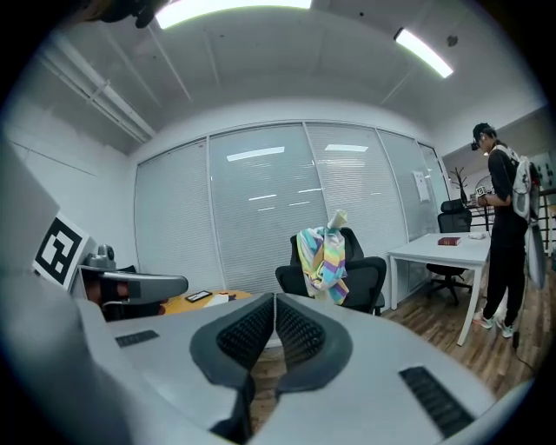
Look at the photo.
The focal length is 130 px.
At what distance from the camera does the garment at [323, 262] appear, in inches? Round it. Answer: approx. 16 in
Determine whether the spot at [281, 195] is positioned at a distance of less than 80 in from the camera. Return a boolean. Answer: true
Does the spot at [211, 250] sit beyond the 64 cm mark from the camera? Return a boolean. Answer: true
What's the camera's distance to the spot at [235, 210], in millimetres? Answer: approx. 1117 mm
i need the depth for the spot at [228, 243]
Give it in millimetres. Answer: approx. 1094 mm
